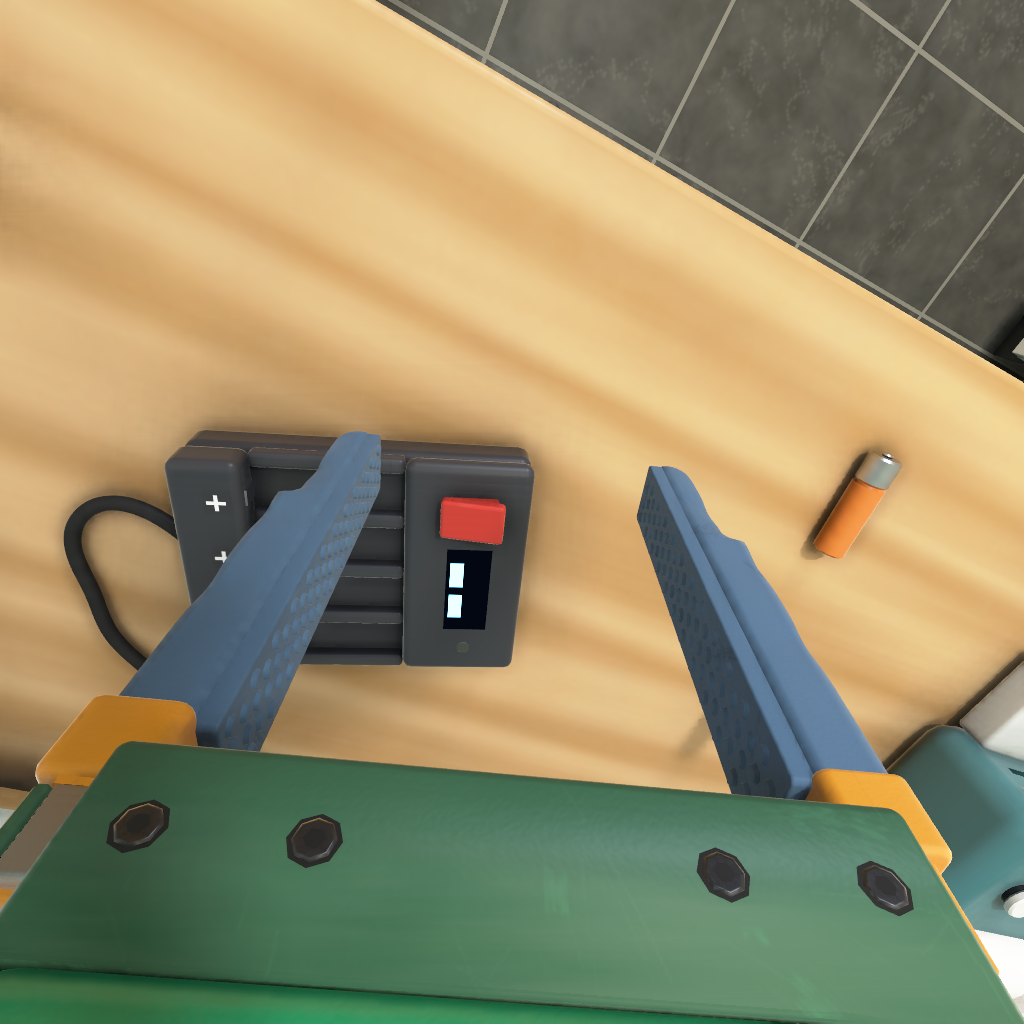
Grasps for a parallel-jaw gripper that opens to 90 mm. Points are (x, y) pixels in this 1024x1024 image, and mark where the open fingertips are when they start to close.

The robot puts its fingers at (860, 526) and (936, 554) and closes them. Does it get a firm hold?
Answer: No

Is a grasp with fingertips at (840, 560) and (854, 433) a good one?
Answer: No

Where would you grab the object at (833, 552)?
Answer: [[817, 490], [879, 506]]

